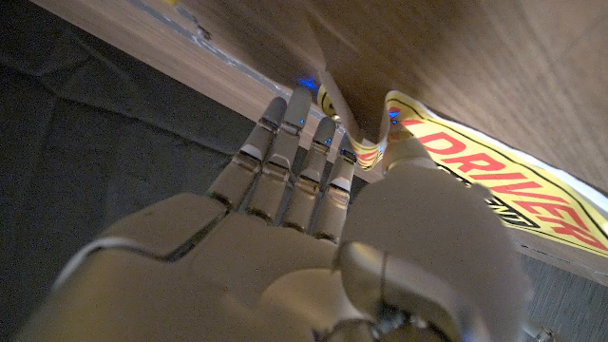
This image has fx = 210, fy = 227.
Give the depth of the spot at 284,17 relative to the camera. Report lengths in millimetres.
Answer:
88 millimetres
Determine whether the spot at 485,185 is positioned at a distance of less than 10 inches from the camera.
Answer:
yes
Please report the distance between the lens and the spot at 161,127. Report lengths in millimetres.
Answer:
376 millimetres
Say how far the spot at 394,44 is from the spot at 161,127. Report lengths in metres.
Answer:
0.422 metres
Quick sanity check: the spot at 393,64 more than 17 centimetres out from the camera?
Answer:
no
